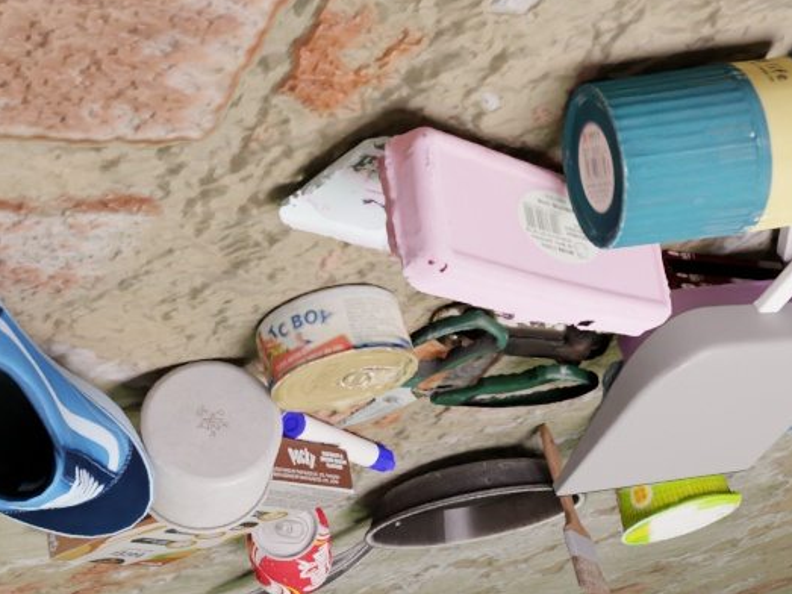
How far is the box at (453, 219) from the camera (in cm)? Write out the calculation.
Opposite edges: (312, 177), (672, 310)
Physical size across the line of sight ≈ 19.3 cm
Size in pixels = √((672 − 312)² + (310 − 177)²) = 384 px
Focal length ≈ 1390 px
Depth = focal length × physical size ÷ size in pixels = 1390 × 19.3 ÷ 384 = 69.9 cm
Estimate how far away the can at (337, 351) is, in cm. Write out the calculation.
Opposite edges: (263, 374), (406, 327)
Physical size across the line of sight ≈ 8.6 cm
Size in pixels = √((406 − 263)² + (374 − 327)²) = 151 px
Depth = focal length × physical size ÷ size in pixels = 1390 × 8.6 ÷ 151 = 79.2 cm
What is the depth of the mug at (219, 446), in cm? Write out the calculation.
Opposite edges: (211, 361), (211, 529)
Physical size across the line of sight ≈ 9.9 cm
Size in pixels = 529 − 361 = 168 px
Depth = focal length × physical size ÷ size in pixels = 1390 × 9.9 ÷ 168 = 81.9 cm
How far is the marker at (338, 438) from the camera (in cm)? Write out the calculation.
Opposite edges: (281, 420), (395, 464)
Physical size across the line of sight ≈ 8.6 cm
Size in pixels = √((395 − 281)² + (464 − 420)²) = 122 px
Depth = focal length × physical size ÷ size in pixels = 1390 × 8.6 ÷ 122 = 98.0 cm
